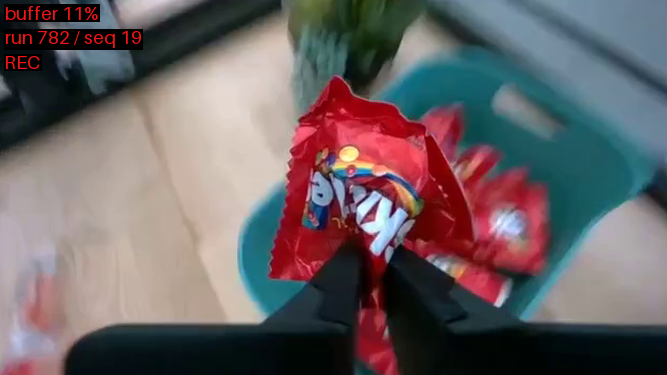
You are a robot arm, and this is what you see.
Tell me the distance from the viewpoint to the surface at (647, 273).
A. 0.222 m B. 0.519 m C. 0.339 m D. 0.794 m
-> A. 0.222 m
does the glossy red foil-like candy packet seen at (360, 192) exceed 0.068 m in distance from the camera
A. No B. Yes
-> B. Yes
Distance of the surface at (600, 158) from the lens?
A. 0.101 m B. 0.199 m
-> B. 0.199 m
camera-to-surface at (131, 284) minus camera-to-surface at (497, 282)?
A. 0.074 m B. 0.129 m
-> A. 0.074 m
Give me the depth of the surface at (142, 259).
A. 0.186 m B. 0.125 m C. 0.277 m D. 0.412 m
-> C. 0.277 m
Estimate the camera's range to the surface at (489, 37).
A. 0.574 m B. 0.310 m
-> B. 0.310 m
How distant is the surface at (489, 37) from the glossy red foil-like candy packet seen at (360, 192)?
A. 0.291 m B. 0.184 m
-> A. 0.291 m
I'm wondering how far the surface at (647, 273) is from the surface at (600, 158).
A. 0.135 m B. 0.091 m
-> B. 0.091 m
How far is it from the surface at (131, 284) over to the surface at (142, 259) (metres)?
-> 0.021 m
